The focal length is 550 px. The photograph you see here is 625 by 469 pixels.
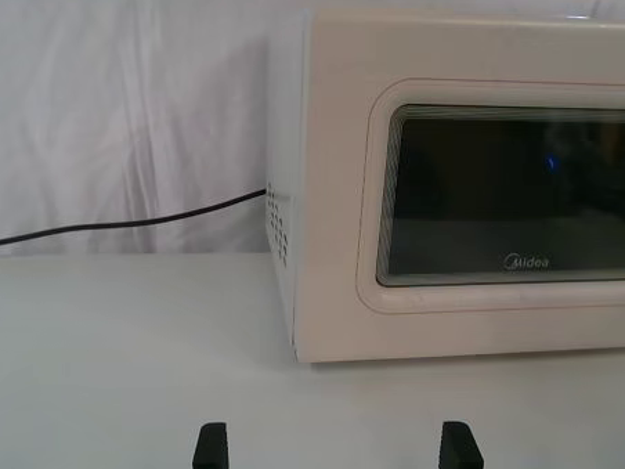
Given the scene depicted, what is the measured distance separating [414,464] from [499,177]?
0.192 m

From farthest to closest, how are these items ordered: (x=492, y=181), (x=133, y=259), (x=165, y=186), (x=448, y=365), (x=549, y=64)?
(x=165, y=186) → (x=133, y=259) → (x=448, y=365) → (x=492, y=181) → (x=549, y=64)

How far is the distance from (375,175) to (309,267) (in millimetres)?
74

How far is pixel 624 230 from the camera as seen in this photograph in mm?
401

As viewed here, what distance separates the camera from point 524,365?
1.381ft

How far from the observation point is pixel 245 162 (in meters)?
0.668

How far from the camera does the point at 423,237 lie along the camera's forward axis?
375 mm

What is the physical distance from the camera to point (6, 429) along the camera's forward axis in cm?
34.4

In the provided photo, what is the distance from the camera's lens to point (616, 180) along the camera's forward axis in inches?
15.12

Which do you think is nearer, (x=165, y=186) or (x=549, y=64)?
(x=549, y=64)

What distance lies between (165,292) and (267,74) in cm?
28.0

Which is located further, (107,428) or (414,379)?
(414,379)

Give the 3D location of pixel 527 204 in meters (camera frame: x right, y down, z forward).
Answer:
(0.148, -0.021, 0.380)

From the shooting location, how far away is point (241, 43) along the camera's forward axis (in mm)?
622

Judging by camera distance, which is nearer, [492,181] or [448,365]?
[492,181]

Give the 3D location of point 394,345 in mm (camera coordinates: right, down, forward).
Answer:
(59, 80, 395)

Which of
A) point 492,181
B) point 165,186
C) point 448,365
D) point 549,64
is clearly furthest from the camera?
point 165,186

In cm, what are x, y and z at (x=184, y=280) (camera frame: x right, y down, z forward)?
(-13.0, 4.6, 55.3)

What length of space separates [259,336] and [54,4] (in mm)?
420

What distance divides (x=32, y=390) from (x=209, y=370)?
0.411 ft

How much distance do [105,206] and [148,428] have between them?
373 millimetres

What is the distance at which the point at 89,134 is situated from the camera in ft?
2.057

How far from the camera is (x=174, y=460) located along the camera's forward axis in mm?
325
